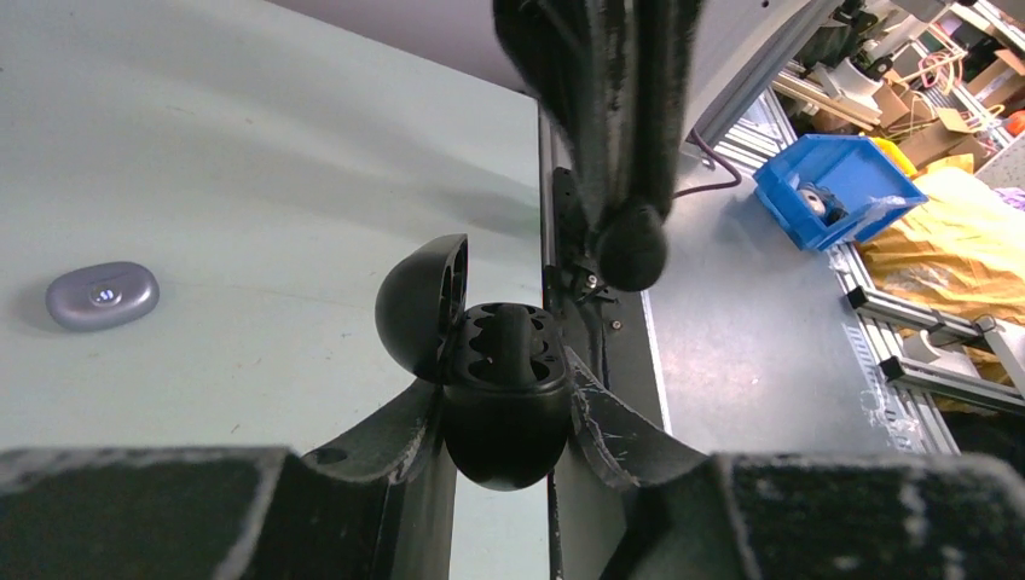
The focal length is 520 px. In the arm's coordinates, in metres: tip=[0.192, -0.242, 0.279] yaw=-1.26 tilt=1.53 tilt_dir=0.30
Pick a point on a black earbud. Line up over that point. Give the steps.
Black earbud: pixel (631, 248)
Going straight down, the gripper lands at: (370, 547)
Gap right in the image ≈ 0.009 m
Gap up in the image ≈ 0.002 m
Image right, in the arm's axes = (cos(yaw), sin(yaw)) = (cos(-1.26), sin(-1.26)) = (0.306, -0.952)
Image up, in the arm's axes = (-sin(yaw), cos(yaw)) = (0.952, 0.306)
Move = gap right · image right + gap up · image up = 0.009 · (0.306, -0.952) + 0.002 · (0.952, 0.306) = (0.005, -0.008) m
New position = tip + move = (0.192, -0.242) + (0.005, -0.008) = (0.197, -0.250) m
Length of the move = √(0.005² + (-0.008)²) = 0.009 m
Lined up already (within 0.02 m)? 0.009 < 0.02, so yes
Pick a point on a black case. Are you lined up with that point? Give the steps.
Black case: pixel (504, 435)
Going straight down, the gripper lands at: (370, 547)
Gap right in the image ≈ -0.016 m, after correcting for the viewing angle (in raw pixels, the point is right of the landing spot)
Gap up in the image ≈ -0.041 m, after correcting for the viewing angle (in raw pixels, the point is above the landing spot)
Image right, in the arm's axes = (cos(yaw), sin(yaw)) = (cos(-1.26), sin(-1.26)) = (0.306, -0.952)
Image up, in the arm's axes = (-sin(yaw), cos(yaw)) = (0.952, 0.306)
Move = gap right · image right + gap up · image up = -0.016 · (0.306, -0.952) + (-0.041) · (0.952, 0.306) = (-0.044, 0.003) m
New position = tip + move = (0.192, -0.242) + (-0.044, 0.003) = (0.148, -0.239) m
Length of the move = √((-0.044)² + 0.003²) = 0.044 m
Lined up (within 0.02 m)? 0.044 ≥ 0.02, so no
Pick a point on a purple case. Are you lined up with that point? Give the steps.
Purple case: pixel (103, 294)
Going straight down, the gripper lands at: (370, 547)
Gap right in the image ≈ -0.212 m
Gap up in the image ≈ 0.142 m
Image right, in the arm's axes = (cos(yaw), sin(yaw)) = (cos(-1.26), sin(-1.26)) = (0.306, -0.952)
Image up, in the arm's axes = (-sin(yaw), cos(yaw)) = (0.952, 0.306)
Move = gap right · image right + gap up · image up = -0.212 · (0.306, -0.952) + 0.142 · (0.952, 0.306) = (0.070, 0.245) m
New position = tip + move = (0.192, -0.242) + (0.070, 0.245) = (0.262, 0.003) m
Length of the move = √(0.070² + 0.245²) = 0.255 m
Lined up (within 0.02 m)? 0.255 ≥ 0.02, so no
